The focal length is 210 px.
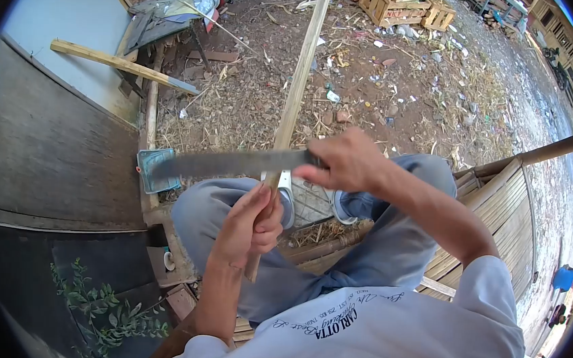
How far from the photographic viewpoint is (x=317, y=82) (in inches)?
50.60

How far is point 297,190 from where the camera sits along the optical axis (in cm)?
75.5

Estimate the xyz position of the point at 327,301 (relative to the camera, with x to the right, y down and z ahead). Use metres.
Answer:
(0.076, 0.232, 0.337)

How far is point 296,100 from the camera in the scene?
23.6 centimetres

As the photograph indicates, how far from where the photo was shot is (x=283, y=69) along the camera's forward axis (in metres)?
1.326

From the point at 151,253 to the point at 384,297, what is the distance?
129.5cm

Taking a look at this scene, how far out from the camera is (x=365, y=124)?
1245 mm

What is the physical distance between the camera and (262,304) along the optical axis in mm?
340

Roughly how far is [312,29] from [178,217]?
344 millimetres

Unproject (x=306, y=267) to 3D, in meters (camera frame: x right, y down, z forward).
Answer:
(0.089, 0.401, 0.882)

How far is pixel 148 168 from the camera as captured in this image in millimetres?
1100

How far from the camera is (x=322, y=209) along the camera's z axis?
744 millimetres

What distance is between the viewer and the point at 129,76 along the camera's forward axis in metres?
1.022

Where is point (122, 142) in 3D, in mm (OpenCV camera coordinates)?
(-1014, -210, 977)

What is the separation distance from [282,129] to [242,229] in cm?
12.7

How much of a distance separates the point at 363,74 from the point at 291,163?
1.403 m
